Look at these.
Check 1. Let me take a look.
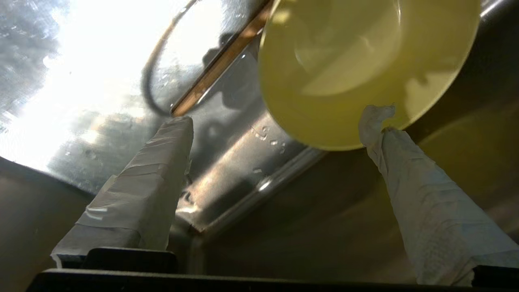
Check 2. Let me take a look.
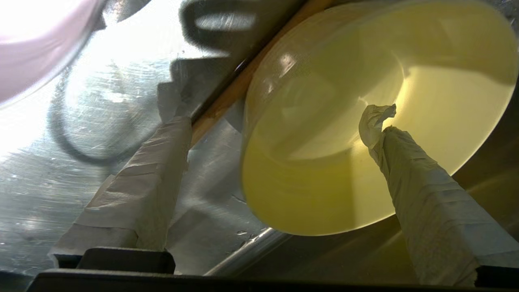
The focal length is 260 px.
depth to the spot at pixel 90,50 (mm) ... 111
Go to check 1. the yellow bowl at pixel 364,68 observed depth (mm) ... 182
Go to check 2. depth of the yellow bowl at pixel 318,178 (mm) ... 162
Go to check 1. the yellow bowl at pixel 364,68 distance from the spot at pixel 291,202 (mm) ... 123
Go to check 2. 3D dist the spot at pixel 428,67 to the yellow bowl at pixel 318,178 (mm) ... 82
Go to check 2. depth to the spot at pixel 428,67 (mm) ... 125
